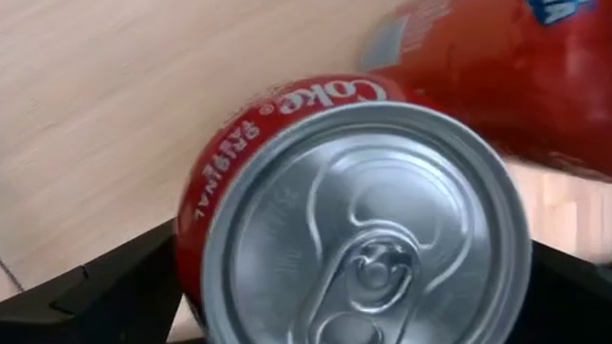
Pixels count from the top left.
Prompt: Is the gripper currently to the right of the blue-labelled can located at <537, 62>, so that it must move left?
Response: No

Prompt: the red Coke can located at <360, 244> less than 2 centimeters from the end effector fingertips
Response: No

